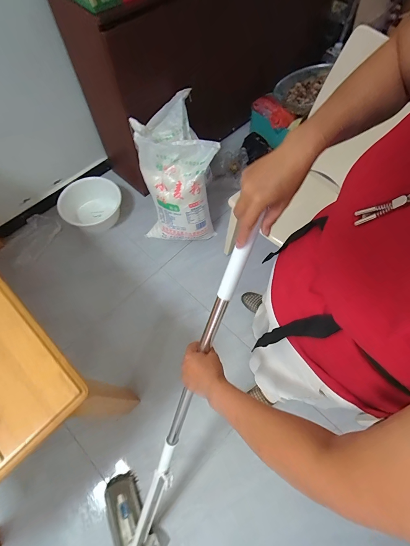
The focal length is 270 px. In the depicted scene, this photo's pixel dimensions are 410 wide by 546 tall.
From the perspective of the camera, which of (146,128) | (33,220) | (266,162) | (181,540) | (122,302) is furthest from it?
(33,220)

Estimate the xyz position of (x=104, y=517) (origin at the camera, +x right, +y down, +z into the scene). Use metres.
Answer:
(-0.402, 0.982, 1.097)

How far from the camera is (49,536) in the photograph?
1.054 meters

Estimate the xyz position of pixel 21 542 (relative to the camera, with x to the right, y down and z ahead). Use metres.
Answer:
(-0.697, 1.024, 1.038)

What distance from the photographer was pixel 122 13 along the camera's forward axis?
107.2cm

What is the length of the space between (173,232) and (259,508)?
1304 millimetres

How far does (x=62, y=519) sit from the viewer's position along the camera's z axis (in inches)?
42.46

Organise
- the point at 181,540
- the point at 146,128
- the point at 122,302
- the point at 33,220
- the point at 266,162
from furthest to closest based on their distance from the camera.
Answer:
the point at 33,220 > the point at 122,302 > the point at 146,128 > the point at 181,540 > the point at 266,162

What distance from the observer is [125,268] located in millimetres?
1573

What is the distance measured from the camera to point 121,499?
41.67 inches

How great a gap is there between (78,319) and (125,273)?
34.8 centimetres

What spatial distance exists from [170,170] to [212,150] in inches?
8.70

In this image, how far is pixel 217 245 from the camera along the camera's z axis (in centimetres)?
159.1

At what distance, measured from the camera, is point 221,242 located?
1.595 metres

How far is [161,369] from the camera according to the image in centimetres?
128.2

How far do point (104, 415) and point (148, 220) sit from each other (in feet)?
3.597

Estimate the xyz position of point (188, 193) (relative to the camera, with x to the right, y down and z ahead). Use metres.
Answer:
(-0.080, -0.384, 1.320)

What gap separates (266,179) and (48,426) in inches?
23.67

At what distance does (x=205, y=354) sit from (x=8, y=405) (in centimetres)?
41.6

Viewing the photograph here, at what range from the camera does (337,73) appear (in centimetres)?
101.3

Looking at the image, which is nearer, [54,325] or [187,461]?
[187,461]

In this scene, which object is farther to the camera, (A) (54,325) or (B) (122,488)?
(A) (54,325)
